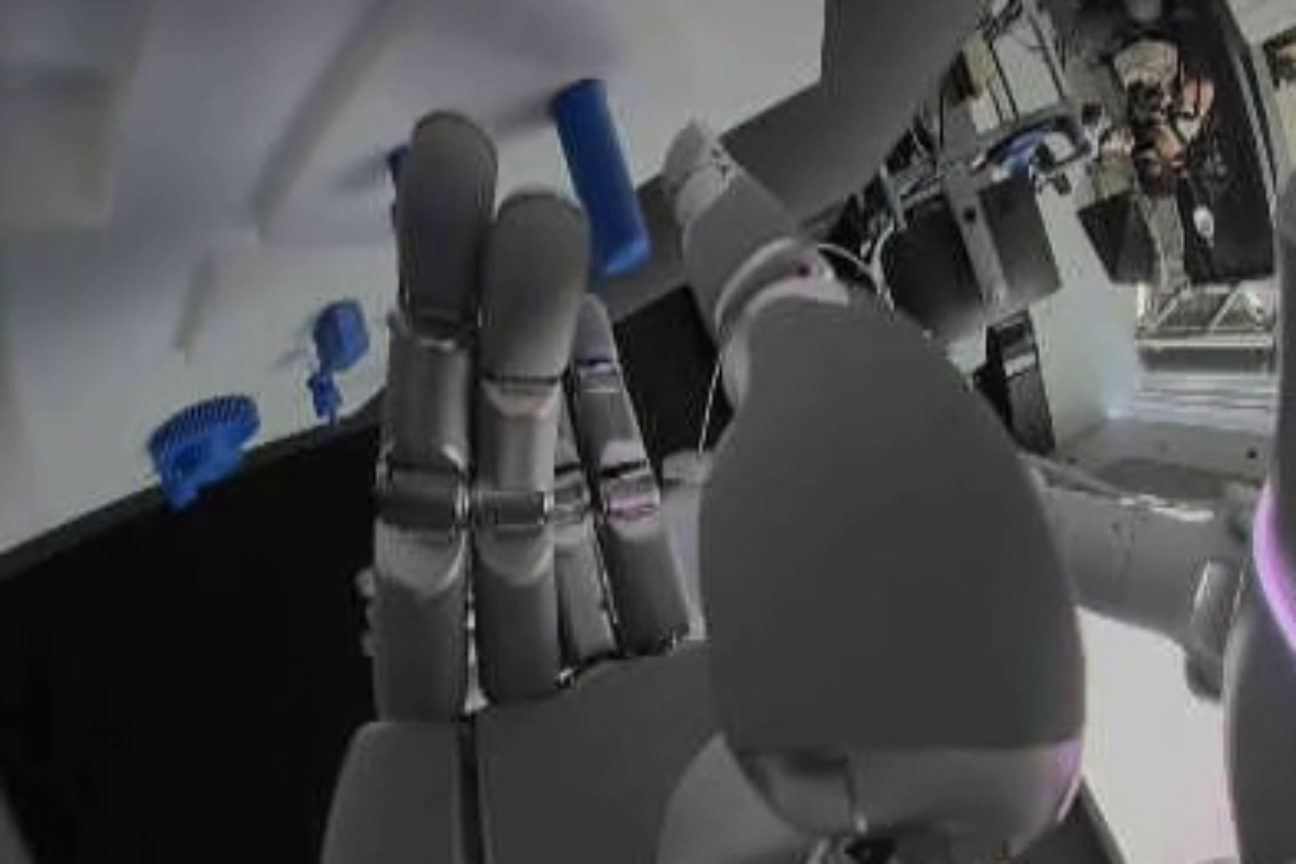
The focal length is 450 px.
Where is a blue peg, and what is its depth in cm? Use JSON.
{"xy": [598, 166], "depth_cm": 11.0}
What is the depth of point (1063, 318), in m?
2.745
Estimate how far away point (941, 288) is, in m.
1.146
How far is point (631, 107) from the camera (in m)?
0.143
